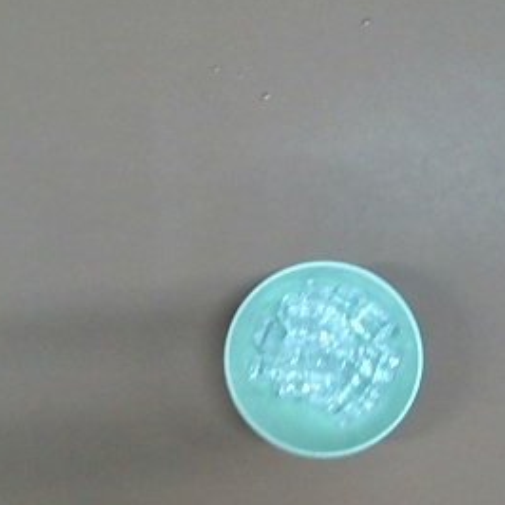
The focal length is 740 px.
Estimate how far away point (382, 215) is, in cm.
53.7
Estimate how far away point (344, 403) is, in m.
0.532
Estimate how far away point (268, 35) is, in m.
0.520
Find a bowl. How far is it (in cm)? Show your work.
Location: (325, 359)
Endpoints: (224, 360), (422, 360)
Apparent span = 422 - 224 = 198 px
Real span ≈ 13.9 cm
Depth = focal length * real span / apparent span = 740 * 13.9 / 198 = 51.9 cm
